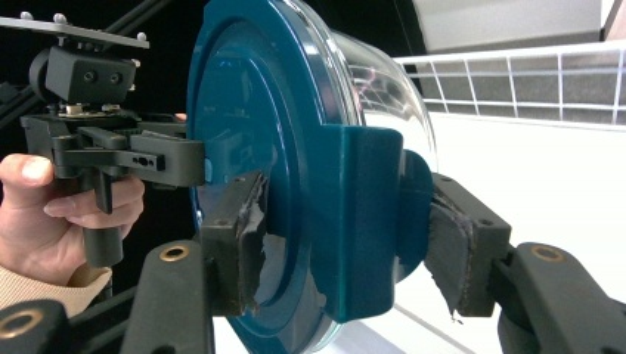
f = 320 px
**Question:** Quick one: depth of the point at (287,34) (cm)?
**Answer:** Estimated at 8.4 centimetres.

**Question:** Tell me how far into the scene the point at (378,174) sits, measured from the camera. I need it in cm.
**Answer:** Depth: 7.3 centimetres.

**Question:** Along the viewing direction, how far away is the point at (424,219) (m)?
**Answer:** Close to 0.084 metres.

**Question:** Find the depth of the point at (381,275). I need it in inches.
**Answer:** About 3.0 inches.

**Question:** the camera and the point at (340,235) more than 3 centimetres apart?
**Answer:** Yes.

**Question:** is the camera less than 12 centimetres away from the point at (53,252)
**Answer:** No.

